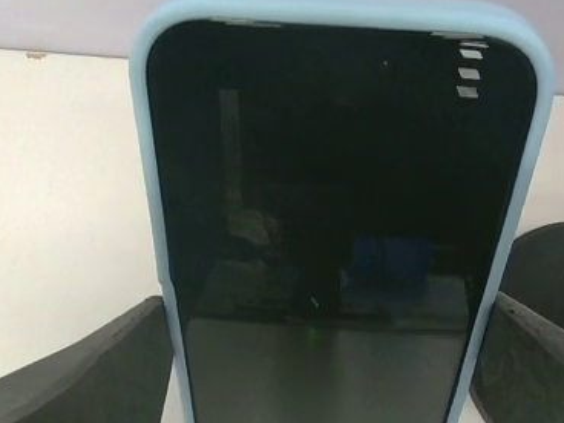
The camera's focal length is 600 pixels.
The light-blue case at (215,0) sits 7.9 centimeters from the gripper's fingertips.
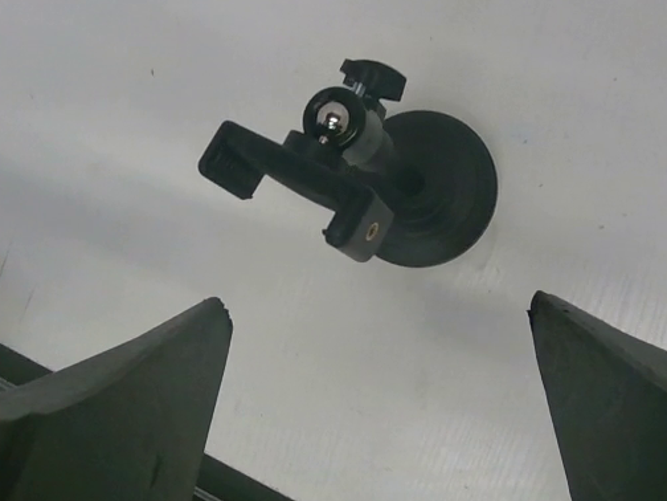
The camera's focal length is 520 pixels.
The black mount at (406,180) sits 18.6 centimeters from the gripper's fingertips.
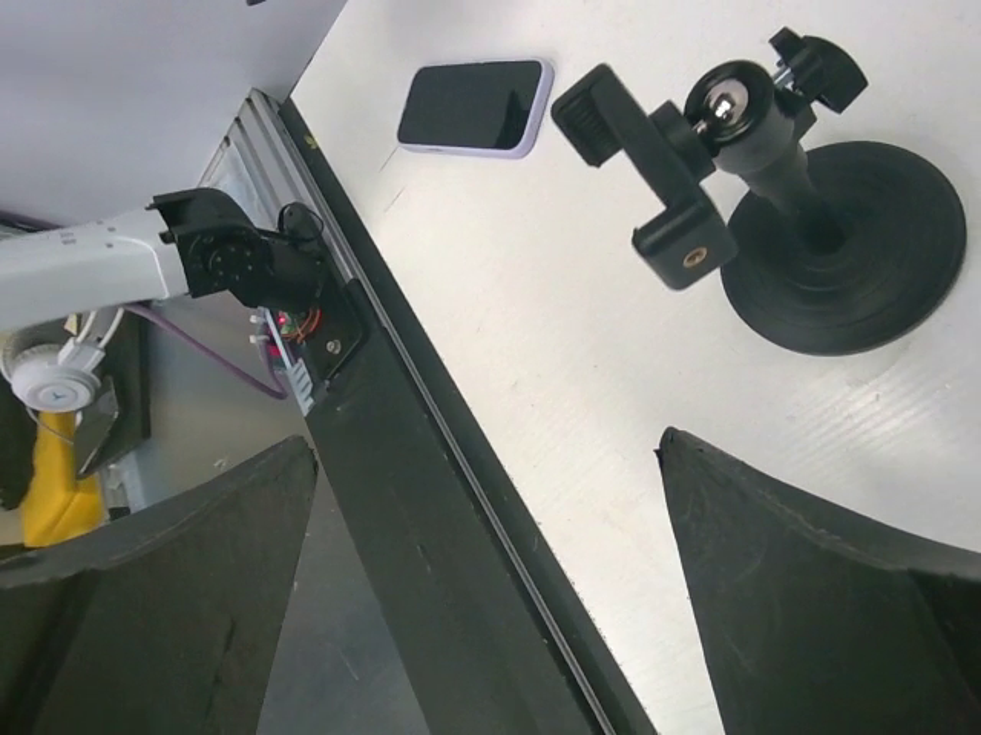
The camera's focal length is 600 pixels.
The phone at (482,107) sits 39.6 centimeters from the gripper's fingertips.
